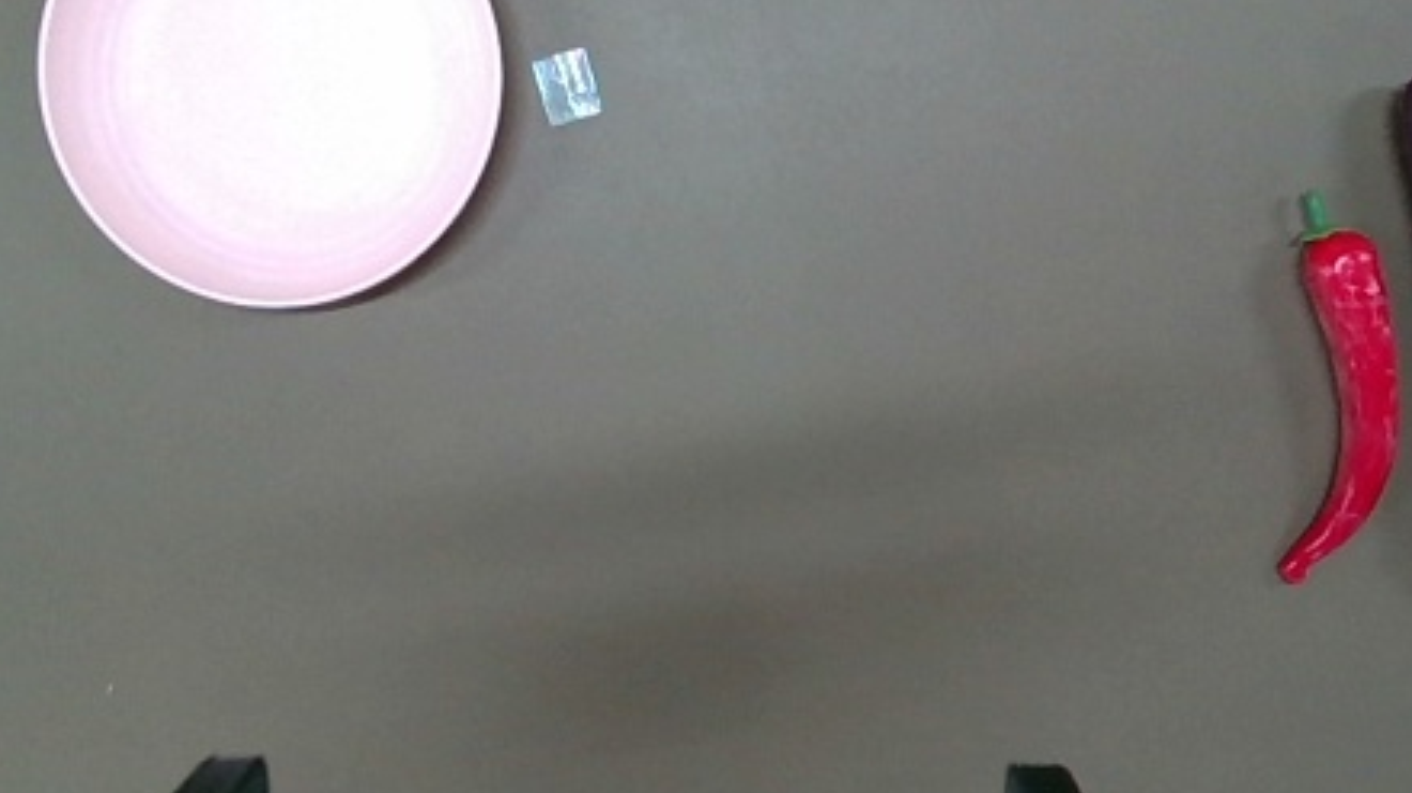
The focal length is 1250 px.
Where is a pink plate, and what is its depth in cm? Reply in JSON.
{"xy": [271, 49], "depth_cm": 54.1}
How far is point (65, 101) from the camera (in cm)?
52.9
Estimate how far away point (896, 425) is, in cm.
56.3
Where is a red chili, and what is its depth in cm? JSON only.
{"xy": [1339, 258], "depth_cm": 53.5}
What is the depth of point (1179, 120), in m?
0.552
